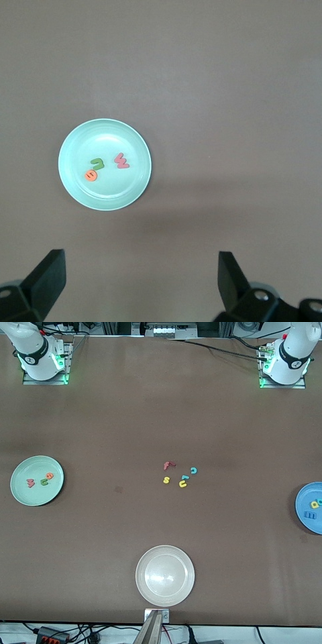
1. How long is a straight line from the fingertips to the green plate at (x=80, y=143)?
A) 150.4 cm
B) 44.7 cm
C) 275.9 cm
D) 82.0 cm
B
